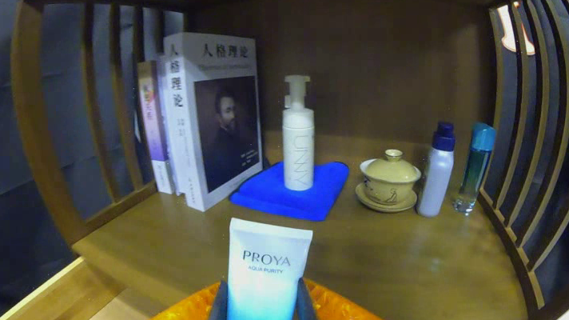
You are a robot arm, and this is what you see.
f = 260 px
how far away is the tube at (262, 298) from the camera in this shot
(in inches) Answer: The depth is 4.7 in.
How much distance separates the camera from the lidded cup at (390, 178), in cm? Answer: The depth is 29.9 cm.
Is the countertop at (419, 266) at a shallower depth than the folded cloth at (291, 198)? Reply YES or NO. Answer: YES
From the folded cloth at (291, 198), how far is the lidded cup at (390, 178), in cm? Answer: My estimate is 12.8 cm.
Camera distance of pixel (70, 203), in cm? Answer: I'd say 24.1 cm.
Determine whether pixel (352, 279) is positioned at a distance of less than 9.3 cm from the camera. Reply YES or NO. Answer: NO
